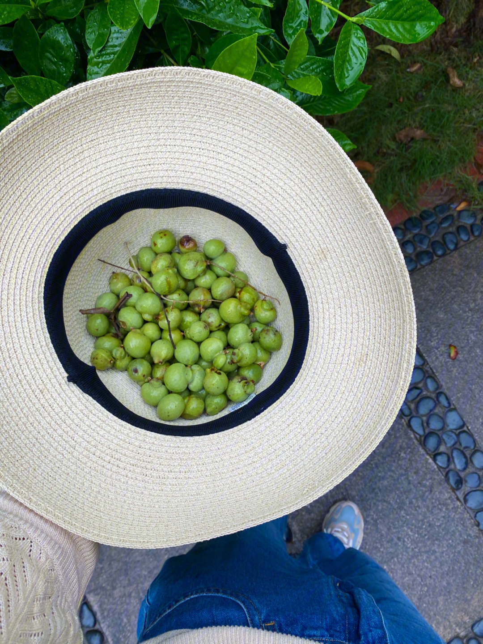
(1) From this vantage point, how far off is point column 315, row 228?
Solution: 0.562 metres.
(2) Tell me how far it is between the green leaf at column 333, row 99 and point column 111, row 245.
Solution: 0.244 metres.
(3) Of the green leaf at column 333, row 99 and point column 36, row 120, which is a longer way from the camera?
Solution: The green leaf at column 333, row 99.
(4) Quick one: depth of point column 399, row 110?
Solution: 0.794 metres.
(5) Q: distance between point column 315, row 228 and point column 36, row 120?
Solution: 0.239 metres.
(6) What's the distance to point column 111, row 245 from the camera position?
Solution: 0.622 metres.
